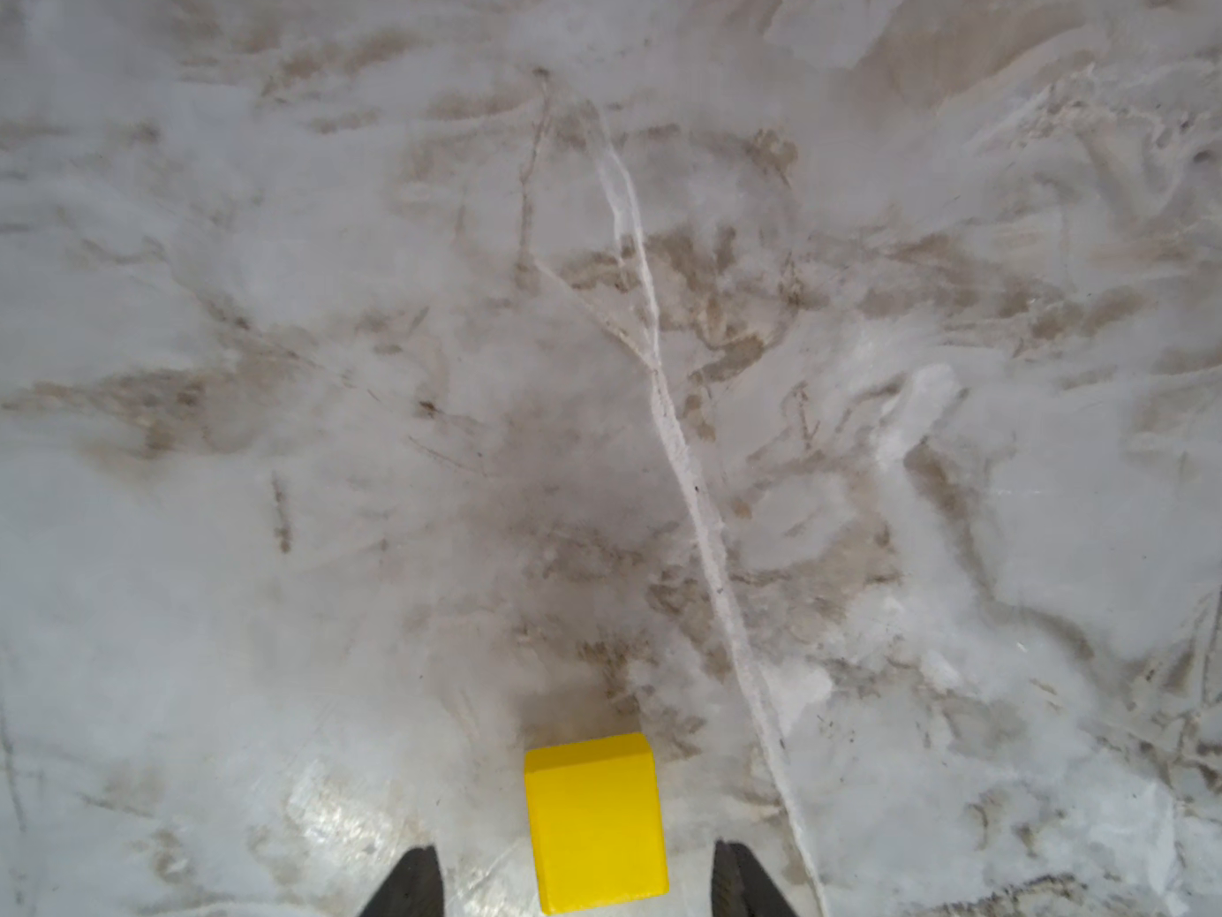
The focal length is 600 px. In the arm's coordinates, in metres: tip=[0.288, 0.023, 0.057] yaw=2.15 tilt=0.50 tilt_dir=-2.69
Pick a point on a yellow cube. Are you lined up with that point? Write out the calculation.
Yellow cube: at (596, 822)
Going straight down, the gripper lands at: (565, 793)
Error right in the picture ≈ 0.006 m
Error up in the picture ≈ -0.007 m
Picture right, in the arm's axes = (cos(yaw), sin(yaw)) = (cos(2.15), sin(2.15)) = (-0.547, 0.837)
Picture up, in the arm's axes = (-sin(yaw), cos(yaw)) = (-0.837, -0.547)
Move = error right * picture right + error up * picture up = 0.006 * (-0.547, 0.837) + (-0.007) * (-0.837, -0.547) = (0.003, 0.009) m
Goal = tip + move = (0.288, 0.023) + (0.003, 0.009) = (0.291, 0.032) m
Length of the move = sqrt(0.003^2 + 0.009^2) = 0.009 m
Lined up (within 0.02 m)? 0.009 < 0.02, so yes
